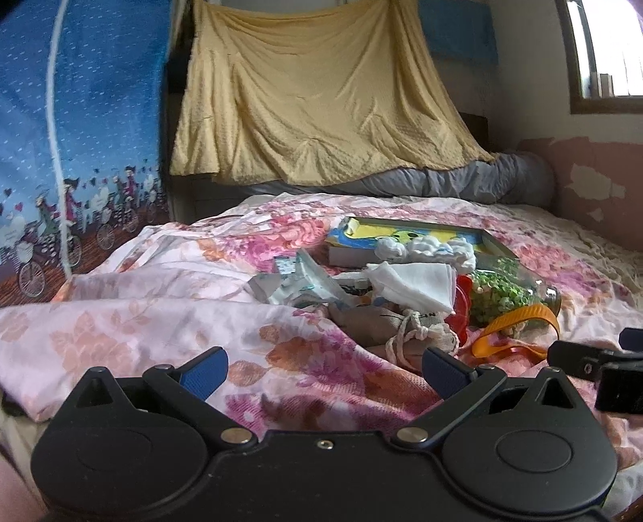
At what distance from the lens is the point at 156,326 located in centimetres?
23.3

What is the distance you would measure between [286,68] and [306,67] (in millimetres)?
116

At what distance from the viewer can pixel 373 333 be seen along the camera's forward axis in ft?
0.836

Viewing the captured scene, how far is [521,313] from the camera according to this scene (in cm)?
27.3

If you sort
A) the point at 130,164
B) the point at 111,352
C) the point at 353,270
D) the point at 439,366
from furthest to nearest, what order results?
the point at 130,164 → the point at 353,270 → the point at 111,352 → the point at 439,366

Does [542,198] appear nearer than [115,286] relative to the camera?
No

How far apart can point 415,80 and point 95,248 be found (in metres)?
1.766

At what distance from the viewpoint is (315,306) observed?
34.4 cm

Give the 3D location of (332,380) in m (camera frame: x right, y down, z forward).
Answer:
(0.004, 0.075, 0.209)

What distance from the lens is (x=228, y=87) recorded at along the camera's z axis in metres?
1.247

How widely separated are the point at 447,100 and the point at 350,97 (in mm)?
575

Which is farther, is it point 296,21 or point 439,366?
point 296,21

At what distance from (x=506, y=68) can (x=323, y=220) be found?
6.067 feet

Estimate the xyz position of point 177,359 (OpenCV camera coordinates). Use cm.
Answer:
(-12.0, 6.6, 21.6)

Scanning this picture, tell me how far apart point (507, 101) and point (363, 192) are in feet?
4.252

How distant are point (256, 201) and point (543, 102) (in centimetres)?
162.9

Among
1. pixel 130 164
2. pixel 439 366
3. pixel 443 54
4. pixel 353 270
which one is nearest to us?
pixel 439 366

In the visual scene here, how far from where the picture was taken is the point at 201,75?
1.107 m

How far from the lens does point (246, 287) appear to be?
0.350 meters

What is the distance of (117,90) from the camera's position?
77.0 cm

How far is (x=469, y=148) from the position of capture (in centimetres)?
126.2

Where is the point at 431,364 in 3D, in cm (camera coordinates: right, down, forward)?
(4.6, 3.8, 12.2)

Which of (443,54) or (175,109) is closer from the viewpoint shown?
(175,109)
